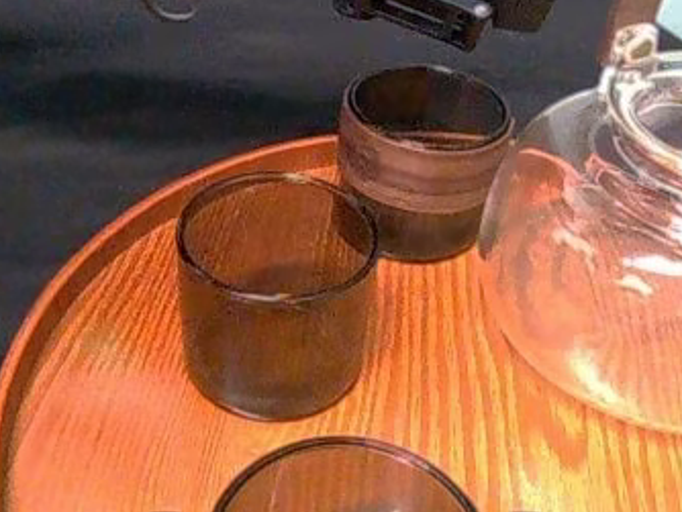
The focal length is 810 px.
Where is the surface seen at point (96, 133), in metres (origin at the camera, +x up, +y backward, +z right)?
(0.062, -0.411, -0.125)

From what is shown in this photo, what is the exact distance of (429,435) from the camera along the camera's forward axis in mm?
275

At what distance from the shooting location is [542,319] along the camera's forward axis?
0.929 ft

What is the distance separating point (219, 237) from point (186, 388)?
0.056 meters

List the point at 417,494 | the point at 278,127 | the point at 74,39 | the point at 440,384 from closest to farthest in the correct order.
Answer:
the point at 417,494 < the point at 440,384 < the point at 278,127 < the point at 74,39

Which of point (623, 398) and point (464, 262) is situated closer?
point (623, 398)

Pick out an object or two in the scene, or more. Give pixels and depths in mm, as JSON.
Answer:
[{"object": "round wooden tray", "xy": [70, 408], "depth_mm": 272}, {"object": "banded dark cup", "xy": [425, 162], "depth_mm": 311}]

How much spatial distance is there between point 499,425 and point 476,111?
5.61 inches

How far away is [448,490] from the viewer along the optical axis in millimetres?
184

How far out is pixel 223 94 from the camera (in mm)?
449

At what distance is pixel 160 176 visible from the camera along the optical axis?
0.386m

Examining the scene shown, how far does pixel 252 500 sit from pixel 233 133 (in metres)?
0.267

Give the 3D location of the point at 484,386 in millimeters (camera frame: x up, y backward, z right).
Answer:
(-48, -294, 52)

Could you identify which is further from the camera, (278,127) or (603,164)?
(278,127)

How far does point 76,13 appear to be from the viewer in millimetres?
517

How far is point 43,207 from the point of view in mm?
361

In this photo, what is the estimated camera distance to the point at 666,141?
26.3cm

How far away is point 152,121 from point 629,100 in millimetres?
245
